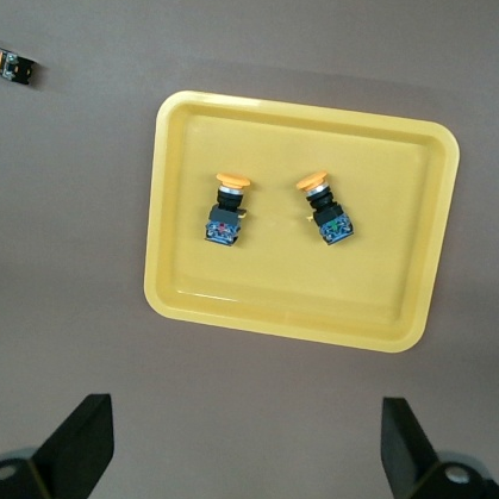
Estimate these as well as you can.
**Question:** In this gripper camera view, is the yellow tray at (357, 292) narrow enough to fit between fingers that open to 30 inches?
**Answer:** yep

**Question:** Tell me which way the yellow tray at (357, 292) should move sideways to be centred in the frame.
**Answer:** left

